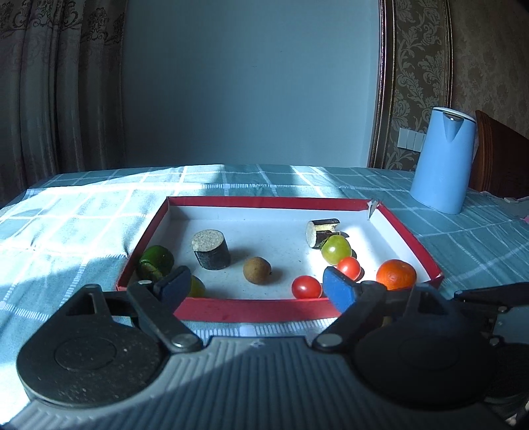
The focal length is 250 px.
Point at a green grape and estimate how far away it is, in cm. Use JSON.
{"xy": [336, 248], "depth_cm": 25.4}
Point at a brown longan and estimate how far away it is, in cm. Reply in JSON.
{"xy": [257, 270], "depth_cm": 22.6}
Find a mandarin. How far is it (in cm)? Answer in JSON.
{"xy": [395, 274], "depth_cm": 21.0}
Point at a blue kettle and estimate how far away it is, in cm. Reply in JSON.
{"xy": [443, 162], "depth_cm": 42.0}
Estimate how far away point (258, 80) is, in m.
0.984
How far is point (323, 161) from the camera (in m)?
1.111
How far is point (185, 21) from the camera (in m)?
0.873
